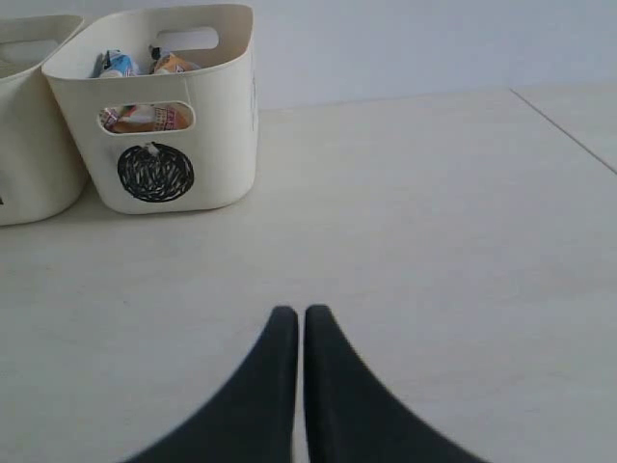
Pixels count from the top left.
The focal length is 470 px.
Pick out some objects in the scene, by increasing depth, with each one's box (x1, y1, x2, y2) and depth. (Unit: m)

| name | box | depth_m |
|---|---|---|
| white storage bin | [43, 5, 257, 214] | 0.436 |
| white storage bin | [0, 15, 88, 225] | 0.449 |
| blue snack bag | [97, 50, 140, 78] | 0.493 |
| orange snack bag | [150, 47, 201, 74] | 0.502 |

